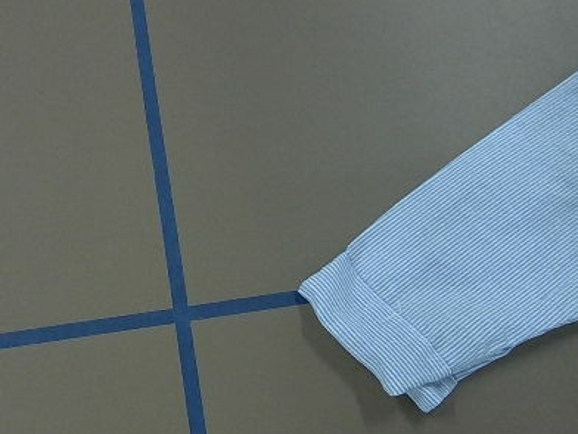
Tell me the distance between the camera and the surface at column 124, row 146. In inches, please. No need to be exact. Just the number.
Answer: 19
Checking: how far is the surface at column 6, row 80 from my camera right now, in inches? No need to be exact. Just the number.
Answer: 19
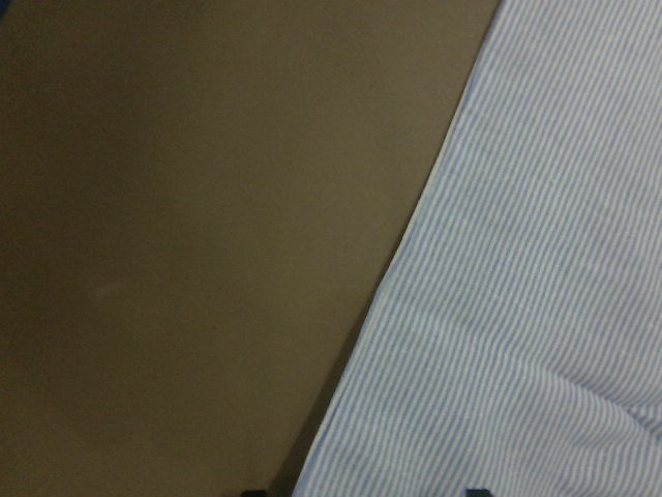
Tell me the distance between the camera and the surface at column 99, row 468. In inches, please. No need to be exact. Just the number.
Answer: 6
Checking: how far is the surface at column 552, row 473 from my camera right now, in inches? No need to be exact. Just the number.
Answer: 6
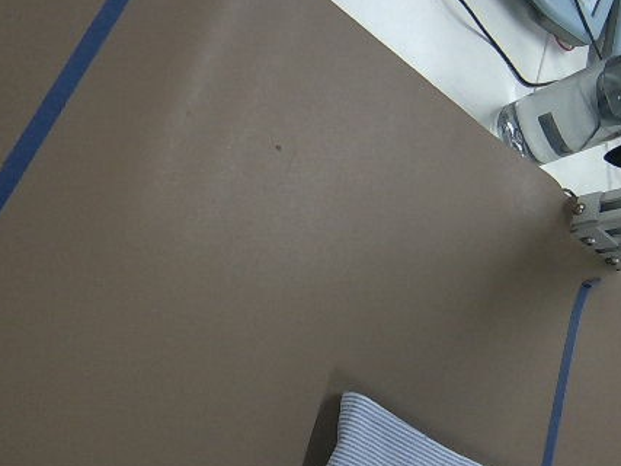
Tell me the distance between the camera and the surface at column 178, row 428. In inches, please. No need to be exact. Just the number.
Answer: 13
Checking: how far is the surface at column 375, row 216 from my camera right now, in inches? No need to be exact. Just the number.
Answer: 17
